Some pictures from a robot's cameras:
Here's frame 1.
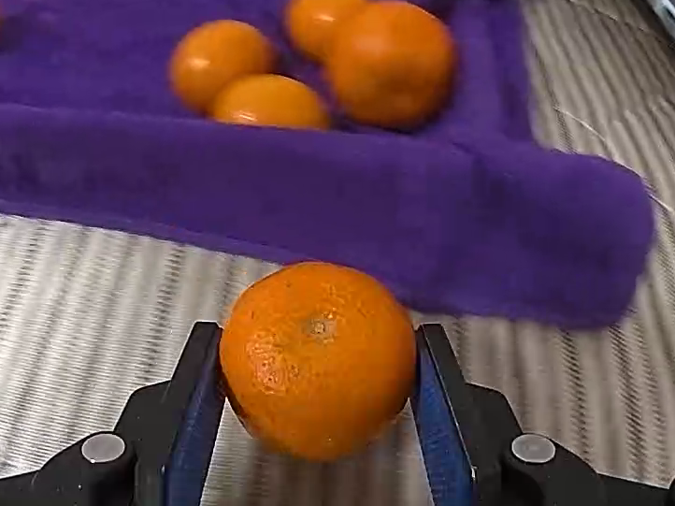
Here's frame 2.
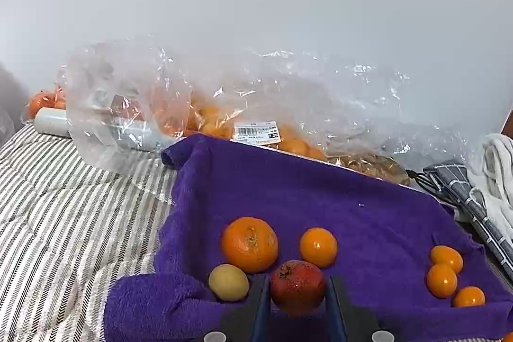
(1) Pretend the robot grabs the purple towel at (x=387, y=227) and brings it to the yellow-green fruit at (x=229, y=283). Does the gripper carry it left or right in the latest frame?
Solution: Left.
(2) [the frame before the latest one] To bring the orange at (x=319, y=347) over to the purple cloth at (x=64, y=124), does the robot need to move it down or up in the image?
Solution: Up.
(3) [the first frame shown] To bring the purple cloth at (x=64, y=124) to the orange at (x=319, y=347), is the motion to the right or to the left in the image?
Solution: Right.
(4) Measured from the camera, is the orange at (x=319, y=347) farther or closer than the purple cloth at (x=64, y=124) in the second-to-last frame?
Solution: Closer.
